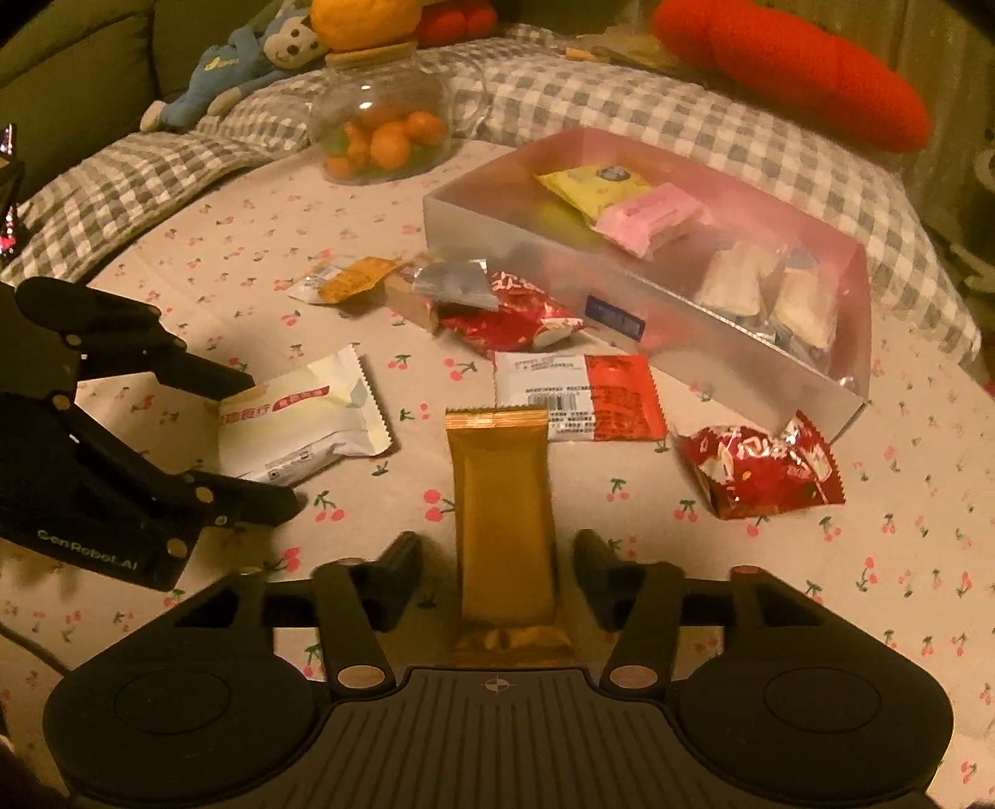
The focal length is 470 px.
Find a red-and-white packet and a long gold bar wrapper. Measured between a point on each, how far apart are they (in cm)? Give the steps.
Red-and-white packet: at (579, 389), depth: about 20.0 cm
Long gold bar wrapper: at (502, 517), depth: about 14.4 cm
Offset across the image: about 5.6 cm
Depth offset = 20.0 - 14.4 = 5.6 cm
Distance = sqrt(offset across the image^2 + depth offset^2) = sqrt(5.6^2 + 5.6^2) = 7.9 cm
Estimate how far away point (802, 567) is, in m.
0.161
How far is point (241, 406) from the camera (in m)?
0.194
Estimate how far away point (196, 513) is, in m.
0.125
